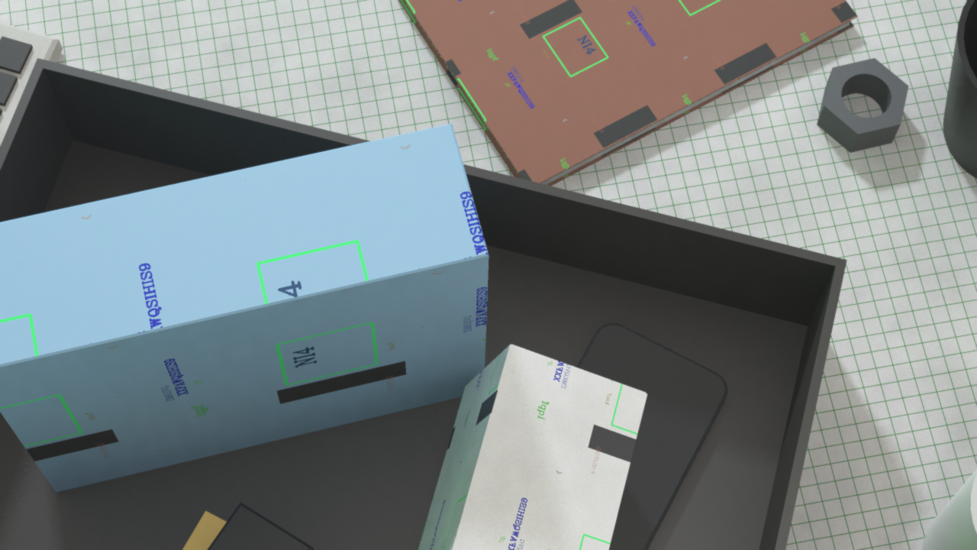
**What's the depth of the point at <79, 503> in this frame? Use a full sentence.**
The point at <79, 503> appears at a camera distance of 33 in.

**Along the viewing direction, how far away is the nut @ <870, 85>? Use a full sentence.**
From where the picture was taken, the nut @ <870, 85> is about 37 in away.

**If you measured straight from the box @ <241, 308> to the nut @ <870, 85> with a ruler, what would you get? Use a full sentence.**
The distance of the box @ <241, 308> from the nut @ <870, 85> is about 15 in.

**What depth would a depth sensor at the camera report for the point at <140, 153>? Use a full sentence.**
From where the picture was taken, the point at <140, 153> is about 36 in away.

